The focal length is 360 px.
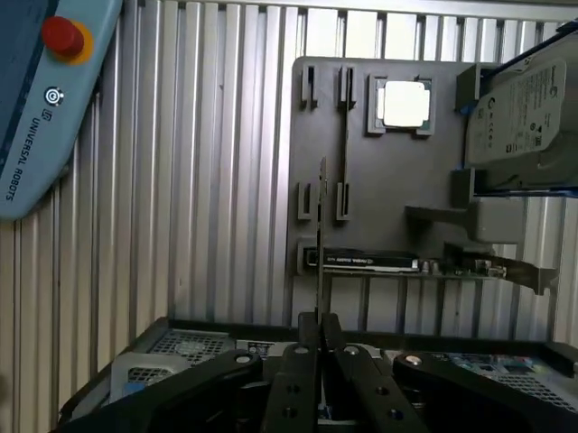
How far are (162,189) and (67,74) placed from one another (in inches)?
5.05

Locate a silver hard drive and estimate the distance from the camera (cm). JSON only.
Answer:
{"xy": [519, 108], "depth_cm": 26.9}

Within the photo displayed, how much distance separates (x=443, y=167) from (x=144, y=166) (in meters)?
0.300

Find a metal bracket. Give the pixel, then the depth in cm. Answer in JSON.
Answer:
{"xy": [535, 276], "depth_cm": 24.3}

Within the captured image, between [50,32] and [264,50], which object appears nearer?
[50,32]

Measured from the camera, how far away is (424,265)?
11.52 inches

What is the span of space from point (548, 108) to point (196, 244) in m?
0.313

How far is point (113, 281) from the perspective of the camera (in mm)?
361

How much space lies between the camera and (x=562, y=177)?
228mm

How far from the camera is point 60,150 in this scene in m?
0.318

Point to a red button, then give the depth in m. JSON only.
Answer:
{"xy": [62, 36], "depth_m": 0.289}

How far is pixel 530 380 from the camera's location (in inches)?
11.97

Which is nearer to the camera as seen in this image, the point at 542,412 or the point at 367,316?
the point at 542,412

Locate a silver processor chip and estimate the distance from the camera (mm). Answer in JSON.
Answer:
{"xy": [405, 103], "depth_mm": 336}

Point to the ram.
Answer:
(321, 234)

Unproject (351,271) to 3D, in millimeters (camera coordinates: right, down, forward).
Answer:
(51, 40, 284)

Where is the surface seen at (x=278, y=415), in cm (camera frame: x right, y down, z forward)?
(-0.2, 4.1, 7.5)

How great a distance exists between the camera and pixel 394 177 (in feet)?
1.156

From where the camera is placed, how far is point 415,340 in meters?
0.352

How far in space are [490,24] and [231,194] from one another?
0.313m

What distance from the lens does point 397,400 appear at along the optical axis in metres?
0.078

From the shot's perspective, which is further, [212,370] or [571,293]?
[571,293]
